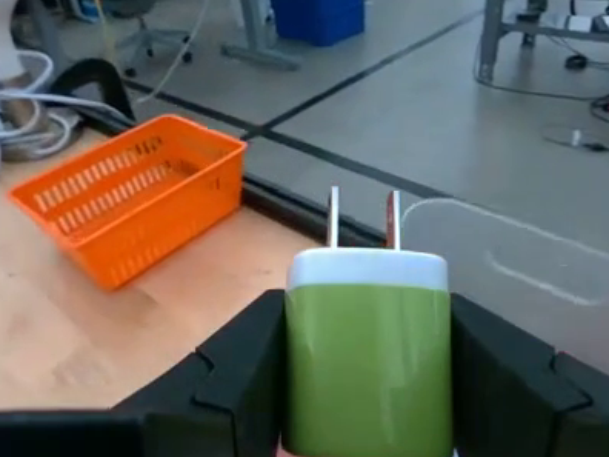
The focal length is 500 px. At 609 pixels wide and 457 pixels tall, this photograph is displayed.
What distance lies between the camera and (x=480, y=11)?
3533 mm

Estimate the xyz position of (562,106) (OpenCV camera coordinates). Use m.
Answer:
(1.240, -0.586, 2.351)

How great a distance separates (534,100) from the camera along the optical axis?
243.2 cm

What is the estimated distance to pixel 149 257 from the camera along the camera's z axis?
1.170ft

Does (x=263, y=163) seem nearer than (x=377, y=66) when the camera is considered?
Yes

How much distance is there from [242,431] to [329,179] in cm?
199.9

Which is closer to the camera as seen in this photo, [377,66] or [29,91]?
[29,91]

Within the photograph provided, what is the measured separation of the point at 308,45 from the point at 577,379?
3.456m

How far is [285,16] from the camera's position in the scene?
325.9 cm

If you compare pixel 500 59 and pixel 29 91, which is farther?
pixel 500 59

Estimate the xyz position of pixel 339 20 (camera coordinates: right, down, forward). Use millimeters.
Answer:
(225, -1362, 3212)

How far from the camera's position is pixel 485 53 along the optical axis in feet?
8.964

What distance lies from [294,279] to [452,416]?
37 millimetres

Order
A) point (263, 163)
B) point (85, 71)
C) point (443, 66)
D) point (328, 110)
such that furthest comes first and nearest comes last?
point (443, 66) > point (328, 110) > point (263, 163) > point (85, 71)

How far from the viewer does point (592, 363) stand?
0.229 metres

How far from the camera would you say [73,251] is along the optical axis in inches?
12.33

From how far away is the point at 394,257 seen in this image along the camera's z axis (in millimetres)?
88

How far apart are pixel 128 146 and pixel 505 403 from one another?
40.3cm

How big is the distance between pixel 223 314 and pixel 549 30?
2.783 m

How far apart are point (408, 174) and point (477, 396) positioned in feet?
6.540

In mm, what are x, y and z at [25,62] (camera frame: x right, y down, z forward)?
(-290, -172, 507)

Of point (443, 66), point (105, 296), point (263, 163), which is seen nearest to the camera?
point (105, 296)

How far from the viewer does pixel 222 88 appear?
9.478 feet
